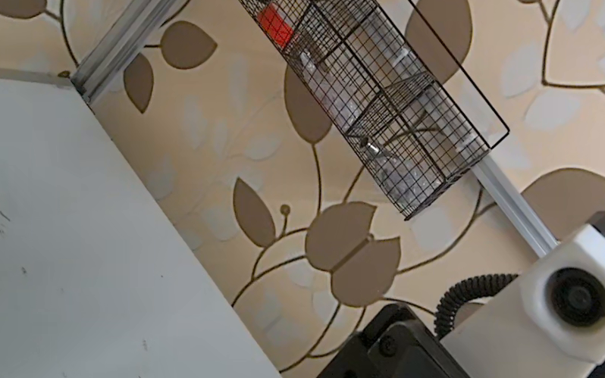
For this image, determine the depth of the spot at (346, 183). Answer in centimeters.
76.3cm

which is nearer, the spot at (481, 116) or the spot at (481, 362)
The spot at (481, 362)

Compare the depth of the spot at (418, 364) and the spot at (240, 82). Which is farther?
The spot at (240, 82)

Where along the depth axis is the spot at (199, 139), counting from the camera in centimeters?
86.0cm

